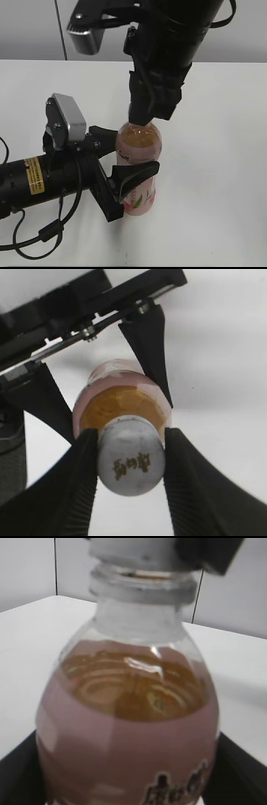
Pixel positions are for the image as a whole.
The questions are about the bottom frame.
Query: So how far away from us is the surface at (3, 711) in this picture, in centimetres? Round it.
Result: 29cm
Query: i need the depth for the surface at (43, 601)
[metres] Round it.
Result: 0.62m
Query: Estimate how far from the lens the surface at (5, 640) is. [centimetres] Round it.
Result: 43cm
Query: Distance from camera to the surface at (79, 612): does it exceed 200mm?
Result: yes
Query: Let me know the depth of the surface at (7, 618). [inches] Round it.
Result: 20in
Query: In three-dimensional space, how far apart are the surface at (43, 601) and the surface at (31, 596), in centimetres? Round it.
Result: 6cm
